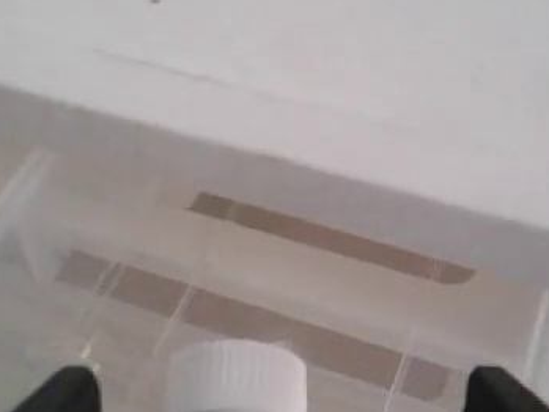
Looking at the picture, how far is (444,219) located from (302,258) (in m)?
0.060

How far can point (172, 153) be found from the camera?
0.182 m

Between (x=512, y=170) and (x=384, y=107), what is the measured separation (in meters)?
0.034

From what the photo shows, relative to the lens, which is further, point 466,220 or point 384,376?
point 384,376

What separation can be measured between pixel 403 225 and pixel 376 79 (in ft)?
0.132

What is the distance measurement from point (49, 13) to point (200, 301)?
0.096 meters

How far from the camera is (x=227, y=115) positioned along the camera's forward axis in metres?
0.180

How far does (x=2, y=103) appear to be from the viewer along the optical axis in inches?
7.62

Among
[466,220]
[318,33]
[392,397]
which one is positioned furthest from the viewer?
[392,397]

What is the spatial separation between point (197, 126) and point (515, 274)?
78mm

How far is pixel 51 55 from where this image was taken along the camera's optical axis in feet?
0.648

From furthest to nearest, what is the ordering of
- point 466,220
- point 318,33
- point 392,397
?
point 392,397
point 318,33
point 466,220

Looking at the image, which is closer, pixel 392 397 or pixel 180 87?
pixel 180 87

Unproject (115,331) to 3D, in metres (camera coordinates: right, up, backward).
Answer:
(-0.056, -0.044, -0.274)

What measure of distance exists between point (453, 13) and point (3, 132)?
0.398ft

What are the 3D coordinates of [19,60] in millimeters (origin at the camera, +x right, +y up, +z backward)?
(-64, 36, -196)

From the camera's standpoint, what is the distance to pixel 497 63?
0.627ft

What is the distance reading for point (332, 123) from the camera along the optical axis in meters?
0.177

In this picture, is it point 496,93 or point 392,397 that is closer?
point 496,93

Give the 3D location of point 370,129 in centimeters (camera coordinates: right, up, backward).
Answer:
(2.2, 1.7, -17.5)

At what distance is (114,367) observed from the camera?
11.50 inches

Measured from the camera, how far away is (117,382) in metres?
0.300

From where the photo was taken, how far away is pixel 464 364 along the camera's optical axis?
22.5 centimetres
